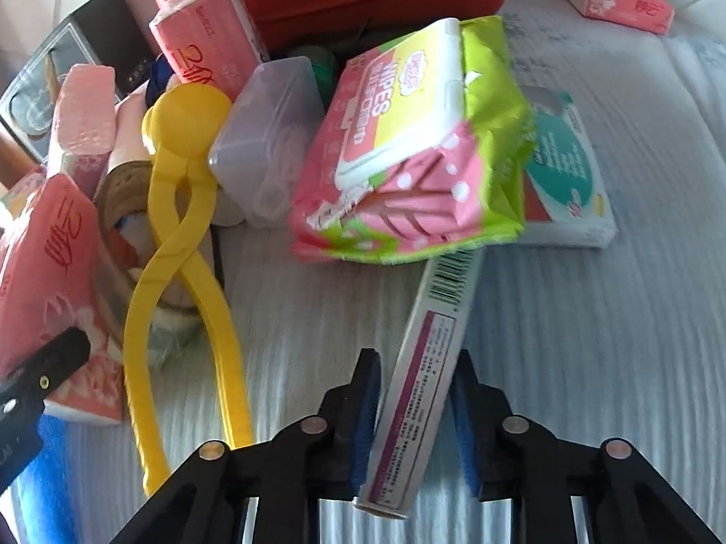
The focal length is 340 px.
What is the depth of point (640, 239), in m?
0.14
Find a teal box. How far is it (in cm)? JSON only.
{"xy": [566, 180], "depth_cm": 13.8}
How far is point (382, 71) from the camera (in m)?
0.14
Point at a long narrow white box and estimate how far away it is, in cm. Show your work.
Position in the image: (427, 380)
Edges: (394, 371), (449, 387)
Apparent span = sqrt((449 - 394)**2 + (387 - 371)**2) = 57 px
True span ~ 1.8 cm
Distance = focal length * true span / apparent span = 340 * 1.8 / 57 = 10.7 cm
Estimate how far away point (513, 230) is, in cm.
9.2
